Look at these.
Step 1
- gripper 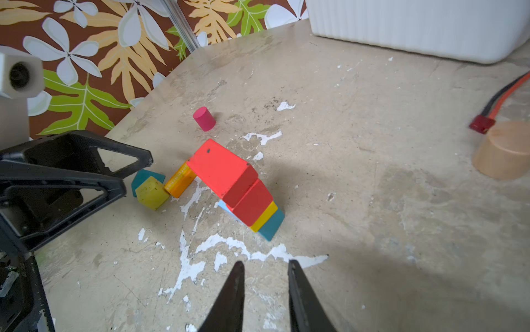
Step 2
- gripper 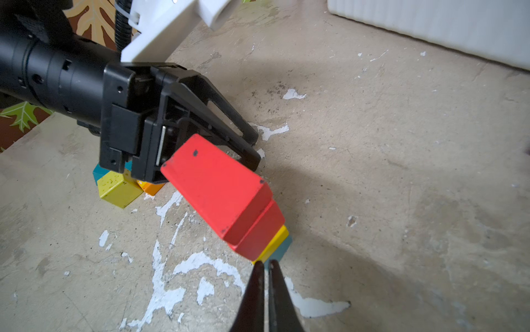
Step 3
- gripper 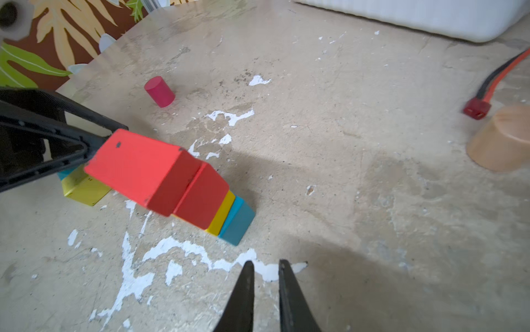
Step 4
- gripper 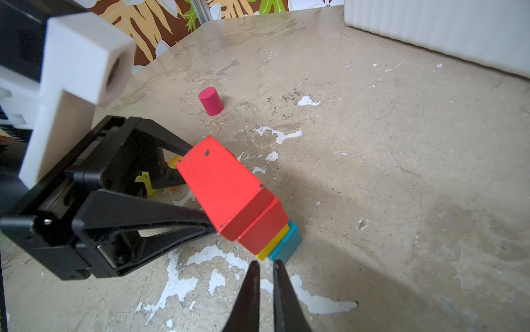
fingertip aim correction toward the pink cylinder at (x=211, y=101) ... Left by 3.1 inches, up by 1.5 inches
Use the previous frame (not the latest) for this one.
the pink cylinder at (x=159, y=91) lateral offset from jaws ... Left by 5.9 inches
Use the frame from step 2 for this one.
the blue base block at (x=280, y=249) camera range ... 5.3 inches
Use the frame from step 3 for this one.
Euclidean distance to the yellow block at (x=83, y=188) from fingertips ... 8.8 inches
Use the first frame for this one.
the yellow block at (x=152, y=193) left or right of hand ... Left
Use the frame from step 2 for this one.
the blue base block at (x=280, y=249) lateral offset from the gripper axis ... Right by 0.5 inches
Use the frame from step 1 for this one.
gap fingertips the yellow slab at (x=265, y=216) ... 2.8 inches
